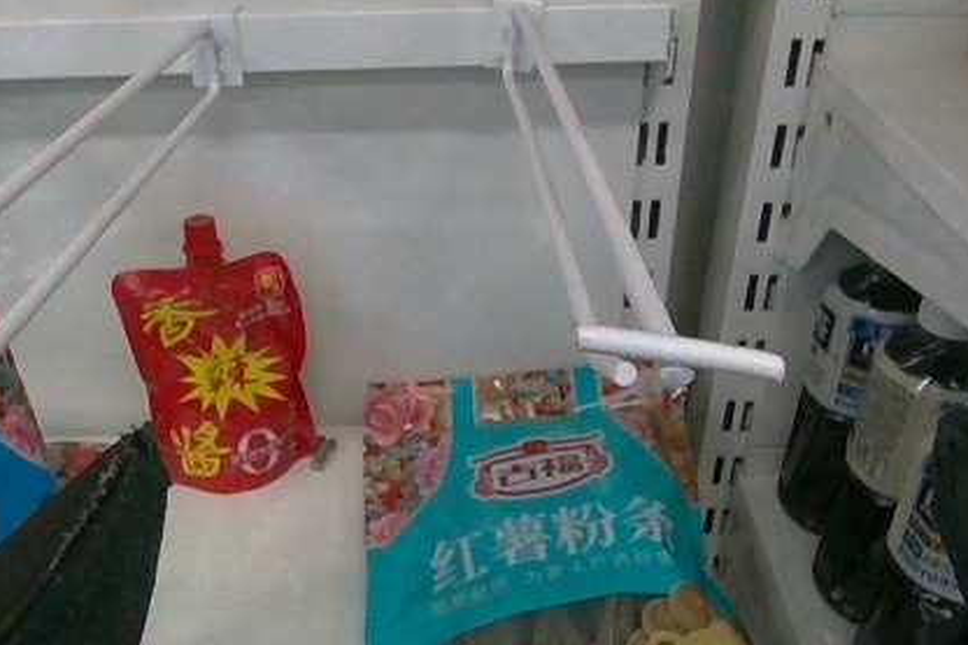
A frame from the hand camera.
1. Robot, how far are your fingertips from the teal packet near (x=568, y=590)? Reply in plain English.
Approximately 36.3cm.
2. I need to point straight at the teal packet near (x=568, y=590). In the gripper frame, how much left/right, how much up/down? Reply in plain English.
Move 4.4cm to the right and 28.4cm down.
